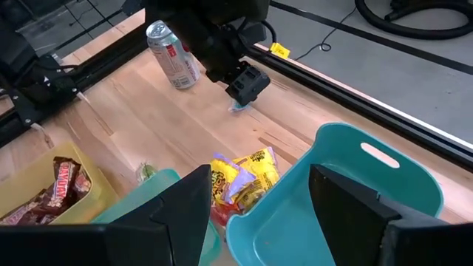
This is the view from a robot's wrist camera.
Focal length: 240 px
In the image, to point at the yellow tray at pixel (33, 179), up or down for the end effector?
Down
Does the TCP fall short of the yellow tray after 10cm along its heading? Write 1 for yes and 0 for no.
1
The yellow tray, relative to the gripper: left side or right side?
Left
